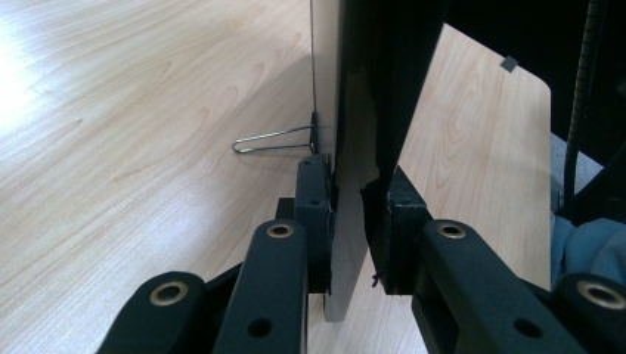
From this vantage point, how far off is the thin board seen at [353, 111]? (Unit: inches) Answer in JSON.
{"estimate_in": 2.6}
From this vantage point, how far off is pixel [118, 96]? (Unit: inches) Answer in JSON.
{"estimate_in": 10.5}
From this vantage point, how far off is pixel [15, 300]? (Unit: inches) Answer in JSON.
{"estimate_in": 6.9}
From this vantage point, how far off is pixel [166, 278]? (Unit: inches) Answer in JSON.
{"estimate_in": 2.5}
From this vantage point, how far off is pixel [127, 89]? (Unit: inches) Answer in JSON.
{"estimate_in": 10.8}
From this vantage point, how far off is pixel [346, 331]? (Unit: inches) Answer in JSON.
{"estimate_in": 8.6}
